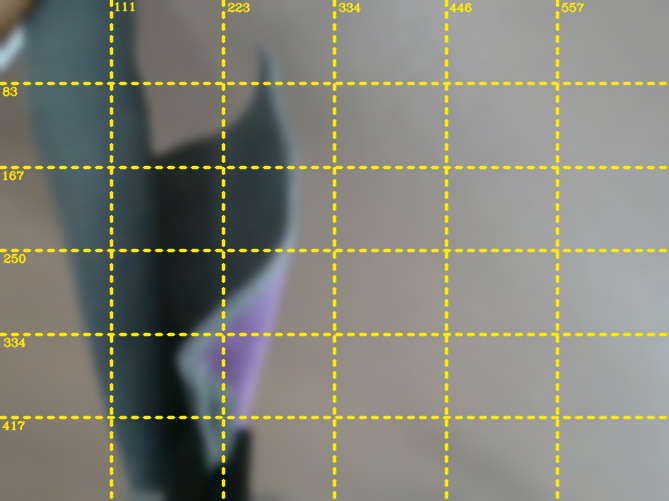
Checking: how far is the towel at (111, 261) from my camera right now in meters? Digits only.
0.189
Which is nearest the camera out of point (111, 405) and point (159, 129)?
point (111, 405)
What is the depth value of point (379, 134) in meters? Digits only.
0.496
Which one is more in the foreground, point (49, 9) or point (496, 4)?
point (49, 9)
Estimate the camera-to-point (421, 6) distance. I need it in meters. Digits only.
0.440
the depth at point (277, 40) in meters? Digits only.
0.427
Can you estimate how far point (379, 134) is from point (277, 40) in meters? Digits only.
0.108
